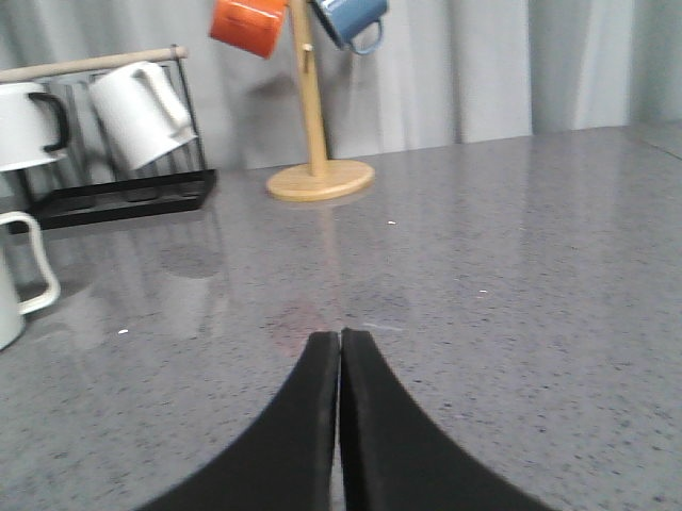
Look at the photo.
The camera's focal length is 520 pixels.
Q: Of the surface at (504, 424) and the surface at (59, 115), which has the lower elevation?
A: It's the surface at (504, 424).
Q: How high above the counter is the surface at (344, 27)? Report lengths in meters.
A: It's 0.176 metres up.
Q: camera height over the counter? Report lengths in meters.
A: It's 0.191 metres up.
